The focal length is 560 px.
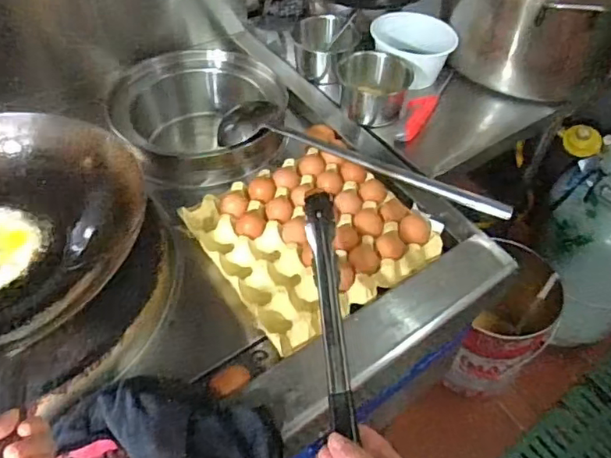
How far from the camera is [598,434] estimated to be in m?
1.383

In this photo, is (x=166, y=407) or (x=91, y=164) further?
(x=91, y=164)

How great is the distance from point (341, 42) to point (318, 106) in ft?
0.446

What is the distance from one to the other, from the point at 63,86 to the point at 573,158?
115.5 cm

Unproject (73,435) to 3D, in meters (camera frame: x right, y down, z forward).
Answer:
(-0.255, 0.226, 0.657)

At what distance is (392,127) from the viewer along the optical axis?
3.218 feet

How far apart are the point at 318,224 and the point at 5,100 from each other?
0.904 m

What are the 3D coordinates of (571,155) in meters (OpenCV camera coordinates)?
(0.618, -0.171, 1.248)

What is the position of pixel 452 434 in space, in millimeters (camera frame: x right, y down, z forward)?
(362, 496, 1389)

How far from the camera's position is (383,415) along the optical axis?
1328mm

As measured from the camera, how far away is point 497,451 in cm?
138.0

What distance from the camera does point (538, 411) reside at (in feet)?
4.611

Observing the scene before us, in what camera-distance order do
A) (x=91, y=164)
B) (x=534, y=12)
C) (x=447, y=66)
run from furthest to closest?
1. (x=447, y=66)
2. (x=534, y=12)
3. (x=91, y=164)

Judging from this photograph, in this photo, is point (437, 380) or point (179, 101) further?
point (437, 380)

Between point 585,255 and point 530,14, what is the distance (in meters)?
0.604

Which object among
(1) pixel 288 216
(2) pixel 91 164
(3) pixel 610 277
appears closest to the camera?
(2) pixel 91 164

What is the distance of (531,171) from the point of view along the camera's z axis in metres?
1.366

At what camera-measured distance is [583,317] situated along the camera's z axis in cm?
138.4

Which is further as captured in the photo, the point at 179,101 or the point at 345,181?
the point at 179,101

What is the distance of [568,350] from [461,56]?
0.822 metres

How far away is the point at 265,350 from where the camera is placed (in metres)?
0.749

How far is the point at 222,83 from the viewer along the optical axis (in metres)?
1.024

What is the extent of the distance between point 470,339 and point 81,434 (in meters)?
0.948
